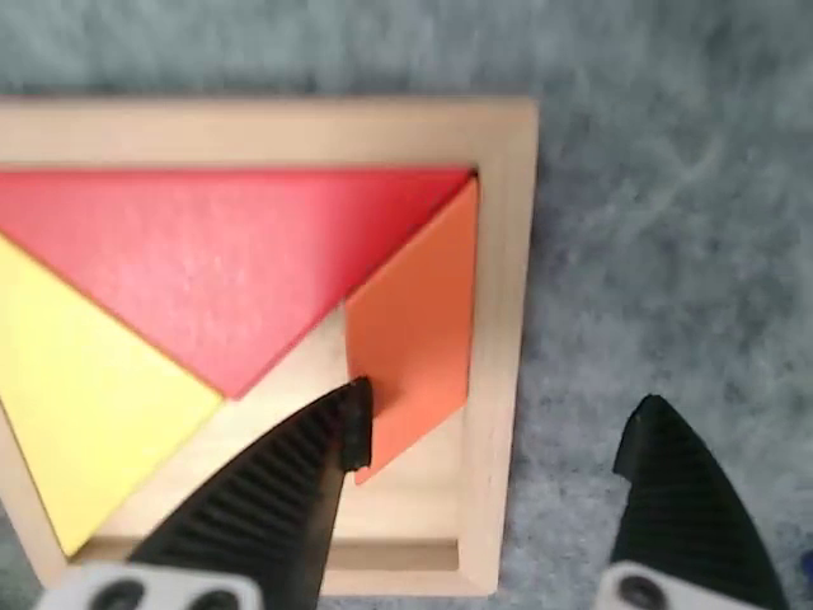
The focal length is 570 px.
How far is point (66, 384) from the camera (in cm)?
12.8
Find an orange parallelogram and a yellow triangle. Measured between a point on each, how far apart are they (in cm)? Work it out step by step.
Orange parallelogram: pixel (419, 306), depth ≈ 11.4 cm
Yellow triangle: pixel (89, 395), depth ≈ 12.9 cm
Gap across the image ≈ 7.7 cm
Depth gap = 12.9 - 11.4 = 1.5 cm
Total distance = sqrt(gap across the image^2 + depth gap^2) = sqrt(7.7^2 + 1.5^2) = 7.8 cm
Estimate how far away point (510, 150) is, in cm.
10.0
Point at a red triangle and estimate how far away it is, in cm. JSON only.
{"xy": [230, 254], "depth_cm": 11.2}
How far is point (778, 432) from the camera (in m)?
0.134
